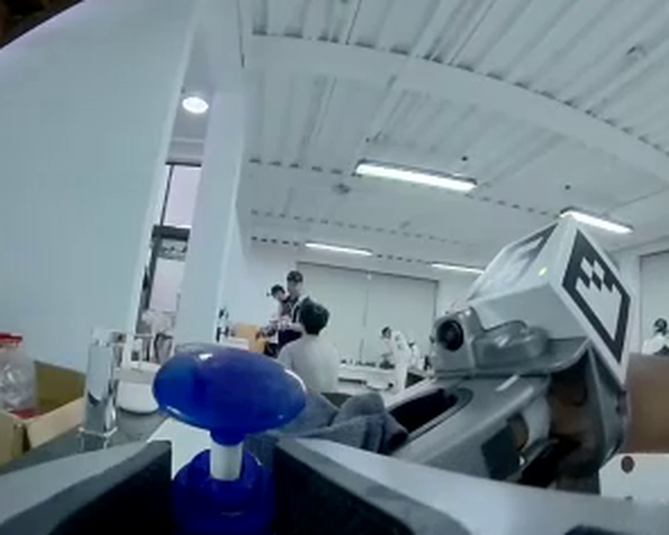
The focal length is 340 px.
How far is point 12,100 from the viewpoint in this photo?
101.3 cm

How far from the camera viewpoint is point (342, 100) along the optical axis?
9.006ft

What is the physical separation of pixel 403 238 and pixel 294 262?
5.198 feet

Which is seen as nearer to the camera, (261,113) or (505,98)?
(505,98)

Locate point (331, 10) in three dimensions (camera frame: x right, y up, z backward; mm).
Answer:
(71, 1537, -1834)

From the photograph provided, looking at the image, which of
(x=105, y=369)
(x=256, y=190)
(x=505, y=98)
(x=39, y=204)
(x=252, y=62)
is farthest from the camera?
(x=256, y=190)

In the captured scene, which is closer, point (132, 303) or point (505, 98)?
point (132, 303)

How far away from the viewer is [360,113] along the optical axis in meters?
2.92

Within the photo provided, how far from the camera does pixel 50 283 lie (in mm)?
978

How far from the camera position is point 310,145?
11.411 feet

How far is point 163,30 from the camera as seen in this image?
4.169 ft

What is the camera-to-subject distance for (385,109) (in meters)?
2.73

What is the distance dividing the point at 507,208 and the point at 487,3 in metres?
3.20

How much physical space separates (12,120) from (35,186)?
0.40 meters

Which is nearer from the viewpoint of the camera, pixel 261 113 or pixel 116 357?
pixel 116 357

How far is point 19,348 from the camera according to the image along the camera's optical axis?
0.82 meters

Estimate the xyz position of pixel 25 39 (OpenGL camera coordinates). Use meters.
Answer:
(-1.443, 1.223, -1.069)

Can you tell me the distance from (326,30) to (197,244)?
1.61 m

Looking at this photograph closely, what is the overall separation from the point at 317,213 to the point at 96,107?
3547 millimetres

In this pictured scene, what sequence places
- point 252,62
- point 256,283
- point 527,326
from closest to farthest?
point 527,326 → point 252,62 → point 256,283

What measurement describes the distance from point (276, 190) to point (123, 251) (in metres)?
3.25

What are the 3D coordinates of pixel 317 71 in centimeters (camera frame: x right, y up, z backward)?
(-5.1, 126.2, -207.5)

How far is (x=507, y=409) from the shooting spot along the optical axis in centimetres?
13.1
